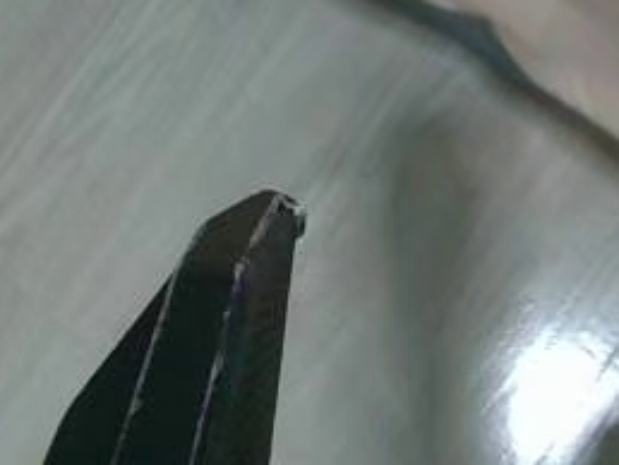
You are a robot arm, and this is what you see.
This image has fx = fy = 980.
Measured from the camera, the spot at (x=133, y=164) is 0.694 m away.
The distance between the lens and the spot at (x=593, y=442) is 0.608 m.
In this image, the depth of the spot at (x=181, y=101) is roughly 0.689 m.
The depth of the spot at (x=382, y=415) is 0.637 m.
In camera coordinates, the spot at (x=507, y=106) has a depth of 0.632 m.
The spot at (x=423, y=92) sits 0.647 m from the camera.
The range from the camera to the spot at (x=133, y=77) is 0.700 m.
In the real scene, the spot at (x=593, y=442) and the spot at (x=181, y=101) are separated by 0.353 m, point to point.
